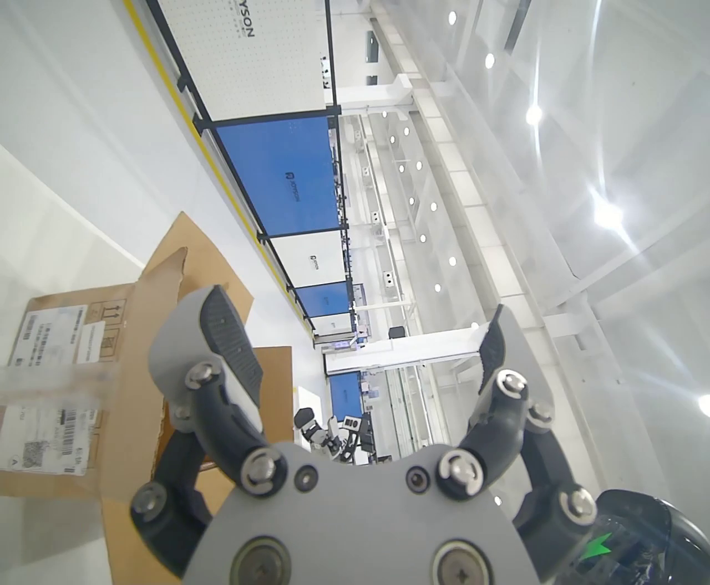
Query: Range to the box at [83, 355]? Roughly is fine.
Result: 11 inches
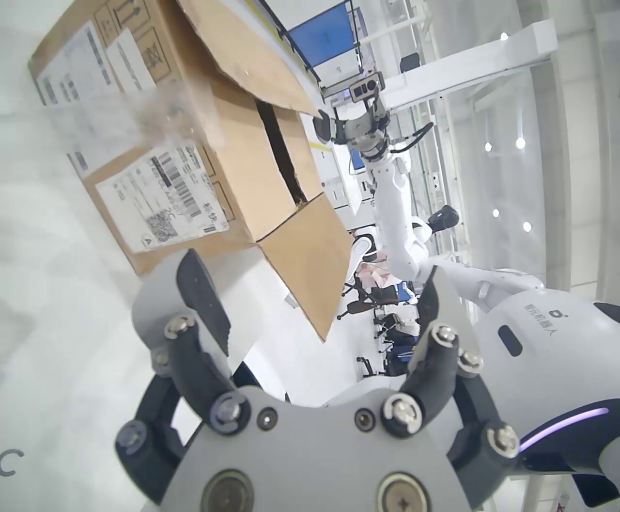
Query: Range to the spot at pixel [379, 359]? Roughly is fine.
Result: 166 inches
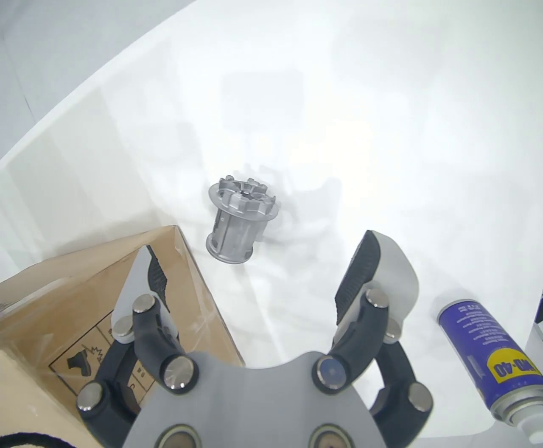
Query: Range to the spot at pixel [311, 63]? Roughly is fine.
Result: 6 inches
